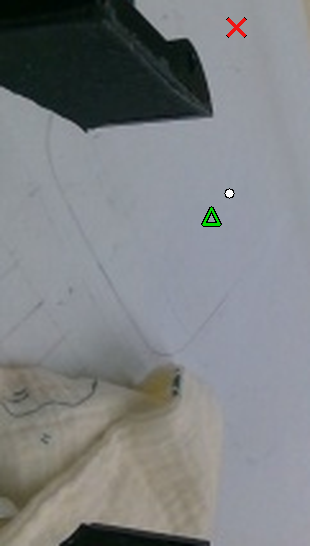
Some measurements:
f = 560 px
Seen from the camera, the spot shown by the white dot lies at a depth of 312 millimeters.
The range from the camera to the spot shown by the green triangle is 302 millimeters.
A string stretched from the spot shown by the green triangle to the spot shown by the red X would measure 105 millimeters.
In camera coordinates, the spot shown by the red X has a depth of 301 millimeters.
